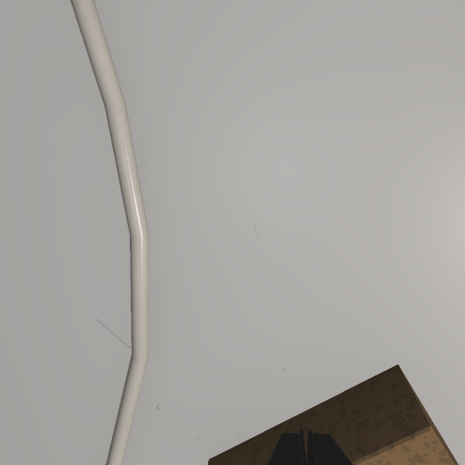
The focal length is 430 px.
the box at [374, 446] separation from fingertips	0.054 metres
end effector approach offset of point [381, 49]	0.065 metres
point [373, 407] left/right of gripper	right
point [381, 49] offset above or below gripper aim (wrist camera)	0.080 metres up
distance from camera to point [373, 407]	0.141 metres
